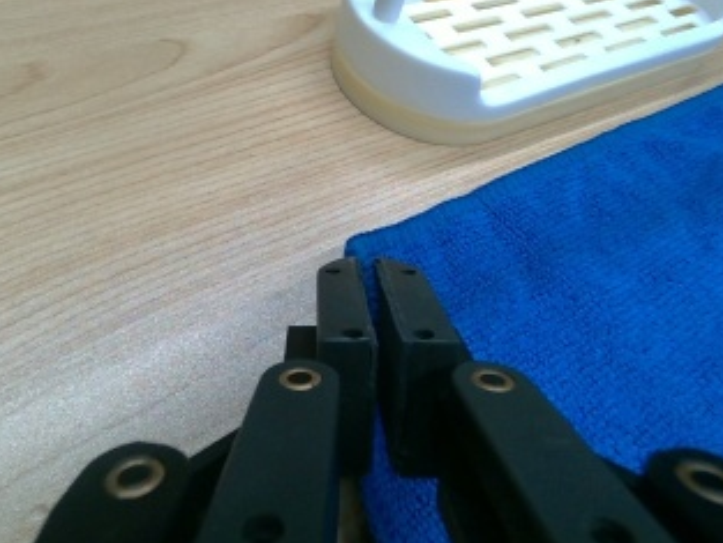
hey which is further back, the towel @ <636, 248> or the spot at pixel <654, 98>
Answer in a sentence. Comparing the spot at pixel <654, 98> and the towel @ <636, 248>, the more distant object is the spot at pixel <654, 98>.
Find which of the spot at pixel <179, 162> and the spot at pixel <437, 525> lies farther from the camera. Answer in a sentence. When the spot at pixel <179, 162> and the spot at pixel <437, 525> are compared by camera distance, the farther is the spot at pixel <179, 162>.
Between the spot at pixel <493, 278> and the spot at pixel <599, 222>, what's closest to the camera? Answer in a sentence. Depth-wise, of the spot at pixel <493, 278> and the spot at pixel <599, 222>, the nearer is the spot at pixel <493, 278>.
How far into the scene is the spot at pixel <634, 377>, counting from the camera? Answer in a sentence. Seen from the camera, the spot at pixel <634, 377> lies at a depth of 0.106 m.
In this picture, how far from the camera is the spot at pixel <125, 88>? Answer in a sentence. Looking through the camera, the spot at pixel <125, 88> is about 0.138 m away.
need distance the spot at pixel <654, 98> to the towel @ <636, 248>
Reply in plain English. Straight-line distance, the spot at pixel <654, 98> to the towel @ <636, 248>: 0.081 m.
